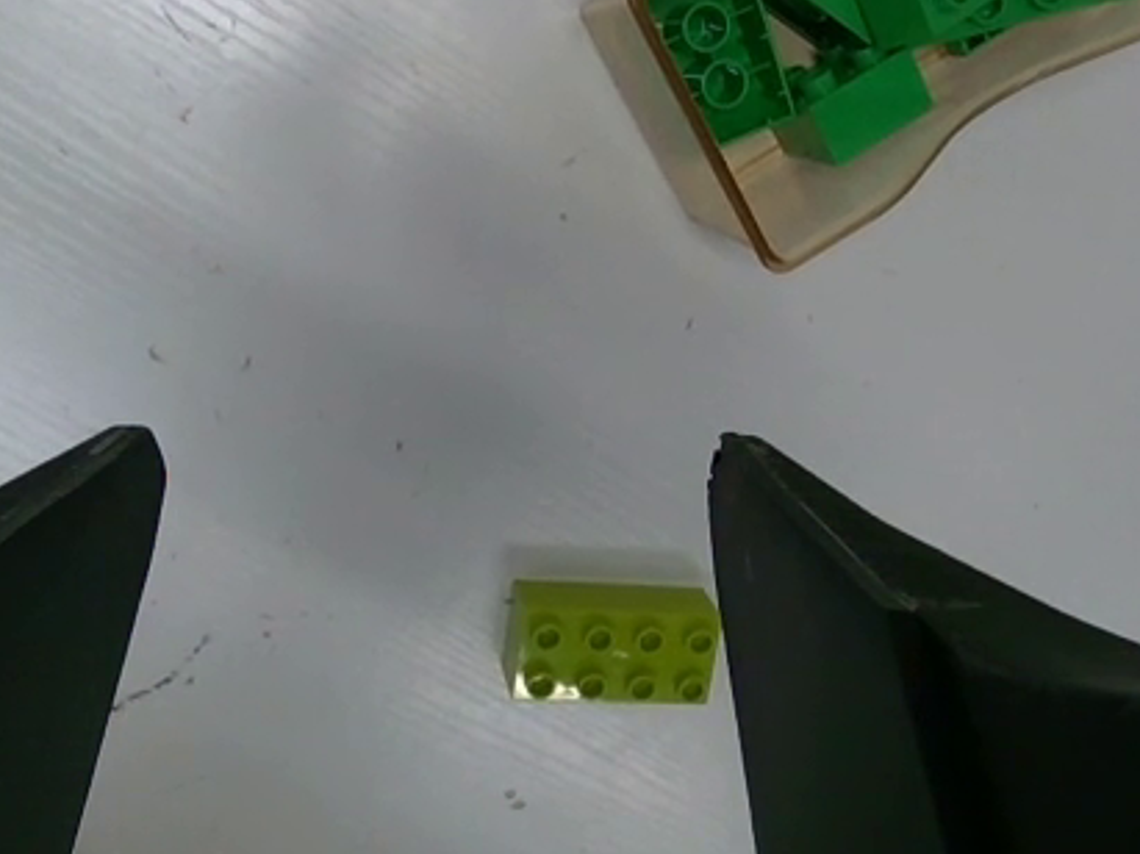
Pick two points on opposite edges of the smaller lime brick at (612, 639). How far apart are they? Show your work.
Physical size: about 3.4 cm
Opposite edges: (610, 700), (614, 586)
Size in pixels = sqrt((614 - 610)^2 + (700 - 586)^2) = 114 px
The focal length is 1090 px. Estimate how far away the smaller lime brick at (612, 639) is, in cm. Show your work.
Depth = focal length * physical size / size in pixels = 1090 * 3.4 / 114 = 32.5 cm
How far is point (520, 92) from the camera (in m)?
0.309
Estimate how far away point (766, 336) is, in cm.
33.5
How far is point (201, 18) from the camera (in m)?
0.293
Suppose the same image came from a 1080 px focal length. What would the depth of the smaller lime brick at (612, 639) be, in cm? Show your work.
Depth = focal length * physical size / size in pixels = 1080 * 3.4 / 114 = 32.2 cm
